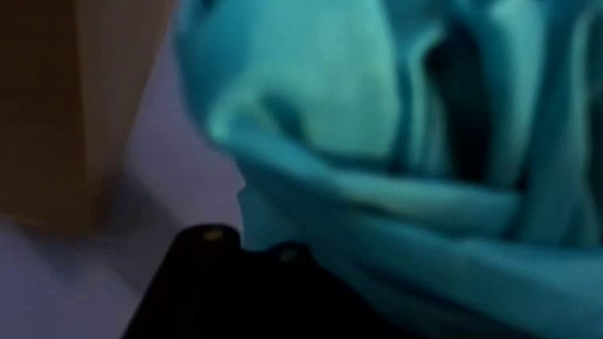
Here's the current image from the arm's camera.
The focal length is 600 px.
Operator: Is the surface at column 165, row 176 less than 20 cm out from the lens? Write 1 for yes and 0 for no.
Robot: 0
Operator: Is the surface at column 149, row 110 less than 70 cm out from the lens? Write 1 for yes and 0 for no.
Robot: 1
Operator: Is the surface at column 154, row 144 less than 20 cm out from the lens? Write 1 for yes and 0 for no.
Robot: 0
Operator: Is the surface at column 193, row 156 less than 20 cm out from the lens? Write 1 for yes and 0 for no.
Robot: 0
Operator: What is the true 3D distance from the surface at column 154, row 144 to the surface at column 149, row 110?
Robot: 2.6 cm
